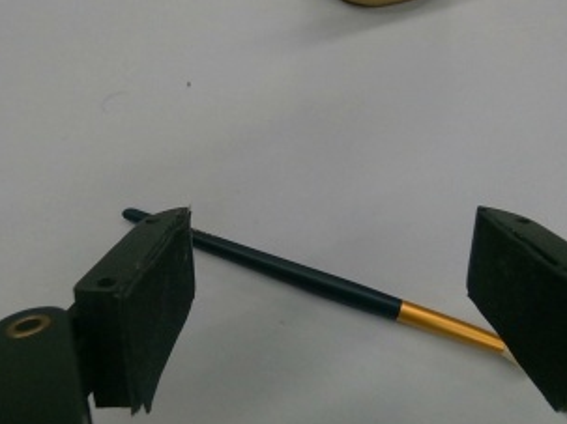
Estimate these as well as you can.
The camera depth at the brush at (305, 281) is 6 inches.
Seen from the camera, the spot at pixel (101, 198) lies at a depth of 7 inches.
The straight-line distance between the spot at pixel (393, 109) and the brush at (305, 281) is 4 inches.
Of the two, the spot at pixel (509, 365) and the spot at pixel (133, 150), the farther is the spot at pixel (133, 150).
